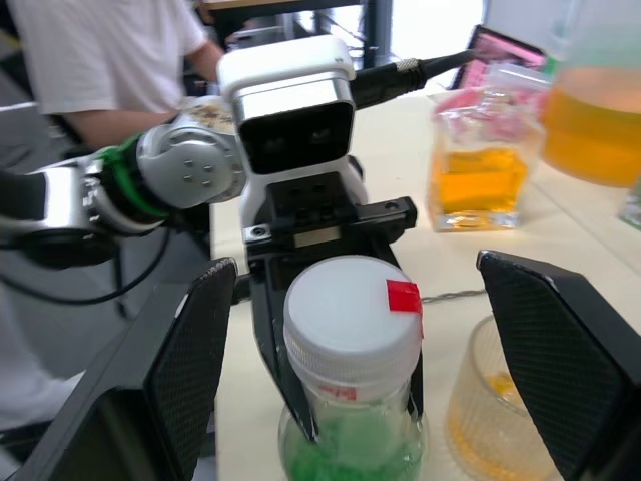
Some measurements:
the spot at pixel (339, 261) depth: 128 mm.
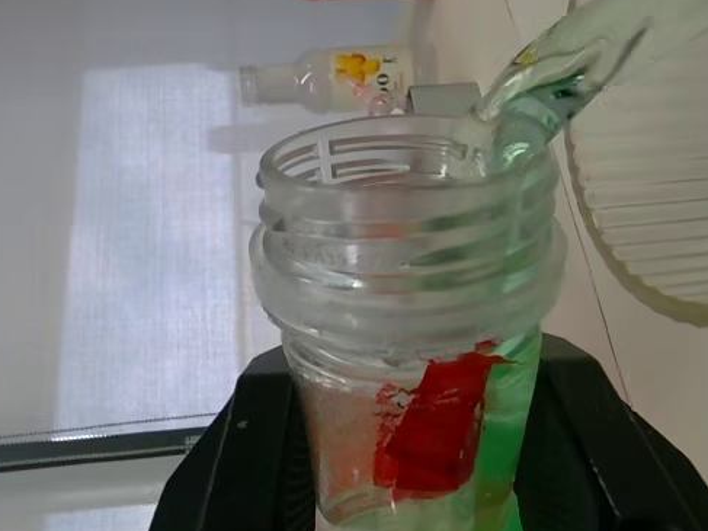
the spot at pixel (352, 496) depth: 73 mm.
